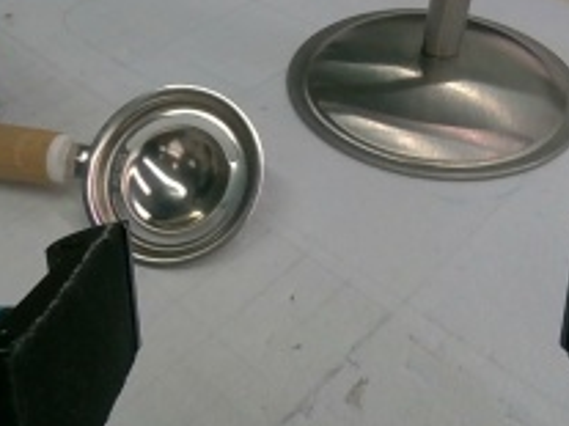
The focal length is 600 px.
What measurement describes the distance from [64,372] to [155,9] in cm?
32.7

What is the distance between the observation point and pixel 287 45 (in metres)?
0.33

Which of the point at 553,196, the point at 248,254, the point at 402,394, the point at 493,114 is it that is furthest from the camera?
the point at 493,114

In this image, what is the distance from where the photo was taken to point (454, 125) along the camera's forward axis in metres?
0.27

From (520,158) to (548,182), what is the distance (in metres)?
0.02

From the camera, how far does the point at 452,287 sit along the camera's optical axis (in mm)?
215

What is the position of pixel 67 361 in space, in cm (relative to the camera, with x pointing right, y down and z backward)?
(-2.8, 1.9, -7.5)

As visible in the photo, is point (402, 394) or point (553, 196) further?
point (553, 196)

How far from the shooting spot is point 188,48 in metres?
0.33

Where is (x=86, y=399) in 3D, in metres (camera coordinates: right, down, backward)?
(-0.027, 0.025, -0.081)

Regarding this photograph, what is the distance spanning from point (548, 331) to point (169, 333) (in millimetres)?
129

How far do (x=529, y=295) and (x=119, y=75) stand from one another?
225mm

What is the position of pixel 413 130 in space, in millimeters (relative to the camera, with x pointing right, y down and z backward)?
(58, -37, -268)

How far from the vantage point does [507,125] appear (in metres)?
0.27

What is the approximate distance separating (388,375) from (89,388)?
0.416ft

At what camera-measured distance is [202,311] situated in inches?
8.19

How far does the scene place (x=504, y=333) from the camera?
20.0 cm

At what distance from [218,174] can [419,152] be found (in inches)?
3.45

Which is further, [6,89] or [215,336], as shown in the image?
[6,89]

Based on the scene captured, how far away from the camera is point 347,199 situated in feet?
0.81

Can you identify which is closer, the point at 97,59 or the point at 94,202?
the point at 94,202

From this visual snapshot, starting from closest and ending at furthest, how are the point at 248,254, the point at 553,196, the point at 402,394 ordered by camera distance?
the point at 402,394, the point at 248,254, the point at 553,196

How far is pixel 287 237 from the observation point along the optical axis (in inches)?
9.14
